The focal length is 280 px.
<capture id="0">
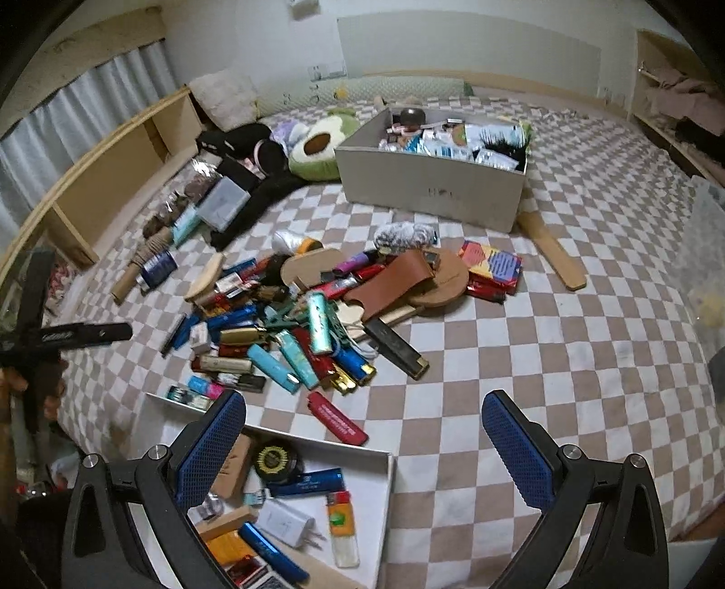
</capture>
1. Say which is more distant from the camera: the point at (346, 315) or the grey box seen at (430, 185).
The grey box seen at (430, 185)
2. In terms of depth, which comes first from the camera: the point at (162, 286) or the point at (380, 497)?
The point at (380, 497)
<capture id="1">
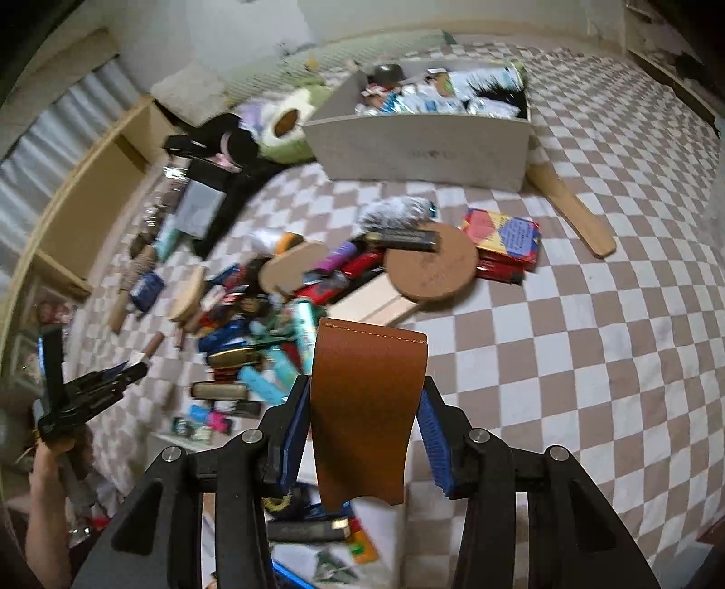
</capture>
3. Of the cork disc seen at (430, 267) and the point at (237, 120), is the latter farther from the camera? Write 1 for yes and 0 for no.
1
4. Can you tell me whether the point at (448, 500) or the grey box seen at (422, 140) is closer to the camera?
The point at (448, 500)
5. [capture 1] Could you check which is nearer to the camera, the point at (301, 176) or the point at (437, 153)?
The point at (437, 153)
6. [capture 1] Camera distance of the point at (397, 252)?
29.2 cm
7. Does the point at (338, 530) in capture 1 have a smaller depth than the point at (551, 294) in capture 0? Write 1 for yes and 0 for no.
1
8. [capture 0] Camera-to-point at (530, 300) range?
31.4 cm
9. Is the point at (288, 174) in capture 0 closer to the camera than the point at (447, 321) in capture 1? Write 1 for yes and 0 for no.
0
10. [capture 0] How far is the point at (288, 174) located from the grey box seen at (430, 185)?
34.6 cm
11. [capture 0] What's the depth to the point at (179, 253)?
50.5 cm
